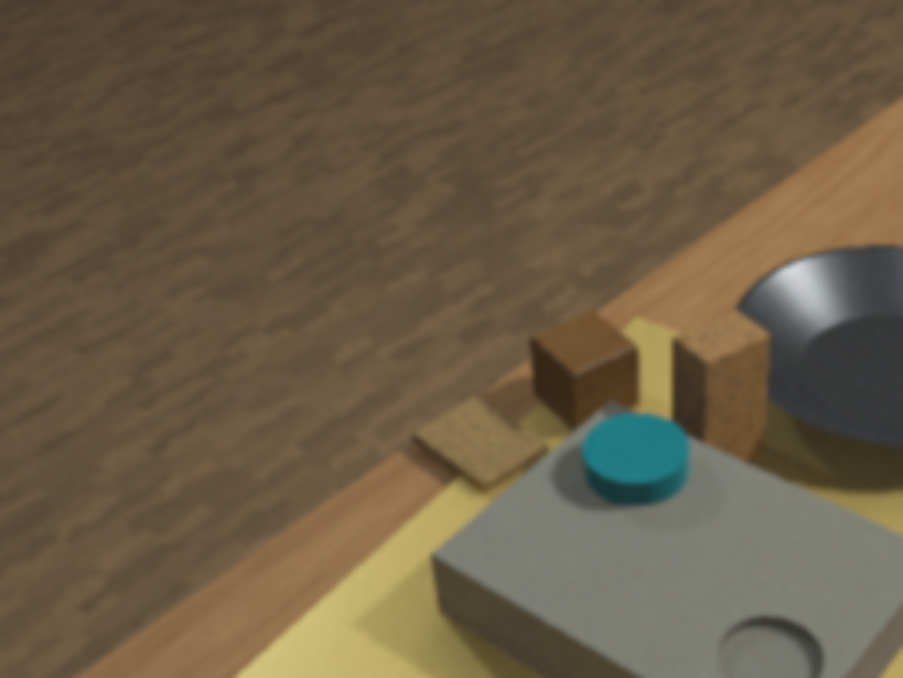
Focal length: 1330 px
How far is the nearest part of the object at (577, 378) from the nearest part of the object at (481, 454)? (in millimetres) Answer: 17 mm
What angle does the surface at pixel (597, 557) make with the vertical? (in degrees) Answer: 90°
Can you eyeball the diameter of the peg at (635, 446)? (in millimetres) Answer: 42 mm
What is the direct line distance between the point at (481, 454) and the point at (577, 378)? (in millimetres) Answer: 54 mm
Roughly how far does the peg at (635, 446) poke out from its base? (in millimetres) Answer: 12 mm
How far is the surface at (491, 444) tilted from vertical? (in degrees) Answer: 90°
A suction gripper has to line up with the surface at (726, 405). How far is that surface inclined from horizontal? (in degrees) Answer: 90°
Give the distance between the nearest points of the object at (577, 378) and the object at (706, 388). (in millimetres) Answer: 37 mm
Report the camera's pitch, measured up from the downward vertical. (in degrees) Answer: 54°
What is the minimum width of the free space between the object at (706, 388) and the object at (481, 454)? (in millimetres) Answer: 54 mm
